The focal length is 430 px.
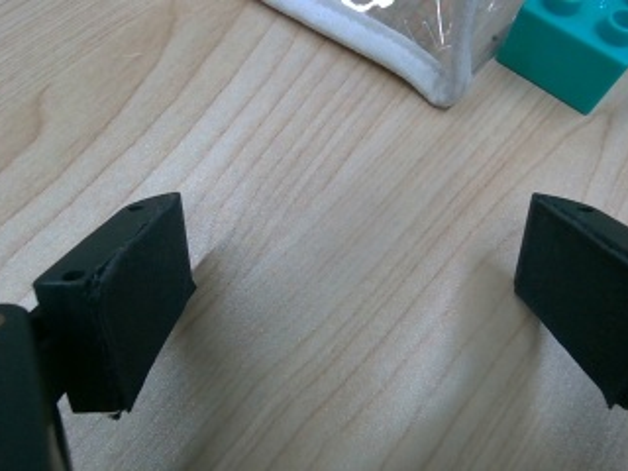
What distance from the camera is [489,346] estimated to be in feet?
0.315

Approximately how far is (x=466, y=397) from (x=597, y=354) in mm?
33

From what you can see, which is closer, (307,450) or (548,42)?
(307,450)

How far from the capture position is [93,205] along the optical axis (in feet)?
0.367

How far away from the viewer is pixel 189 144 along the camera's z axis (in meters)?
0.119

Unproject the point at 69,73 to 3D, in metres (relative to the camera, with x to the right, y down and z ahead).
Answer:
(-0.074, -0.049, 0.130)

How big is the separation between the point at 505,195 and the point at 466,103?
0.103ft

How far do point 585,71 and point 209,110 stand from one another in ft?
0.344

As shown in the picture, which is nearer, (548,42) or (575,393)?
(575,393)

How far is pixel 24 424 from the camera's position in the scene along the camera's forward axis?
0.043m

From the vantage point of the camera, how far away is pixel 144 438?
89 millimetres

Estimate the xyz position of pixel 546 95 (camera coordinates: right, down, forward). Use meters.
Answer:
(0.070, -0.042, 0.125)

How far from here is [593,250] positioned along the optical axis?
0.065 m

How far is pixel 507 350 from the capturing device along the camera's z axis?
9.6 centimetres

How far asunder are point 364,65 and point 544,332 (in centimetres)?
9.0

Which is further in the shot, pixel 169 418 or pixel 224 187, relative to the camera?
pixel 224 187

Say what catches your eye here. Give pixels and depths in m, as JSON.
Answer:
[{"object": "teal brick", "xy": [589, 44], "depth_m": 0.107}]

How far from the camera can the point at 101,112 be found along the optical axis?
12.4 cm
